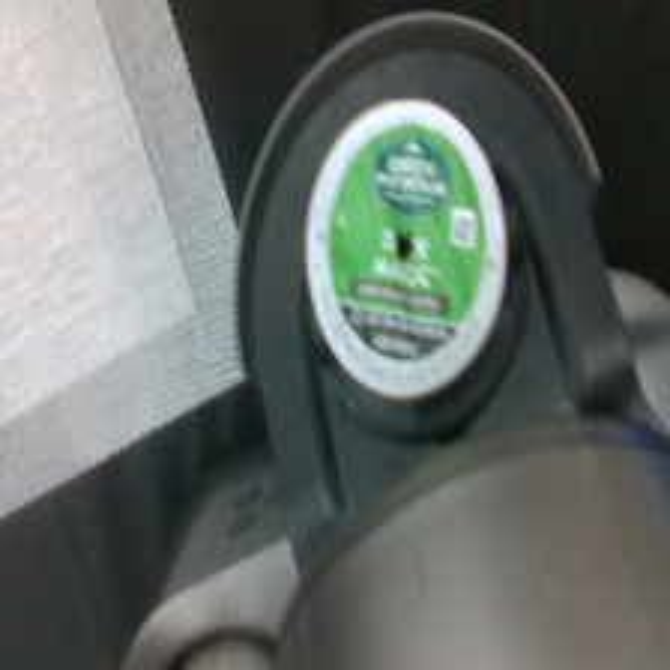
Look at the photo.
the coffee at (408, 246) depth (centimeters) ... 18.3
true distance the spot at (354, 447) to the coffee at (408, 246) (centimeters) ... 4.0
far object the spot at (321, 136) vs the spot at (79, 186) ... spot at (79, 186)
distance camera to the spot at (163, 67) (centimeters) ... 46.0
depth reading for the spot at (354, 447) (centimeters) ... 19.8
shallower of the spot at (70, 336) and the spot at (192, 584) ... spot at (192, 584)
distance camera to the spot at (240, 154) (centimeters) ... 46.8
